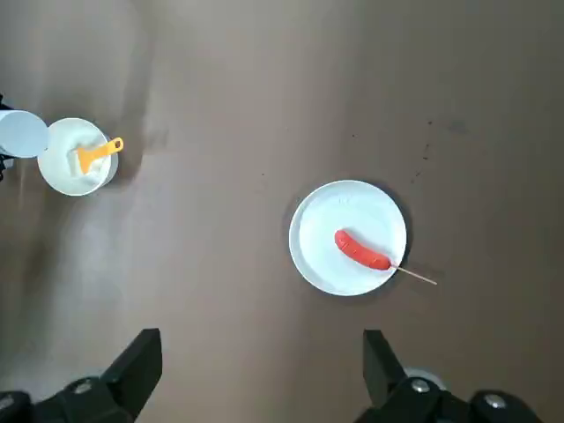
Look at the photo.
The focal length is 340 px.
Q: Which way should the camera pan to push the red sausage @ [374, 260] out of the frame as quickly as possible: left or right?
A: left
Q: To slide the red sausage @ [374, 260] to the nearest side edge of the photo, which way should it move, left or right?
A: right
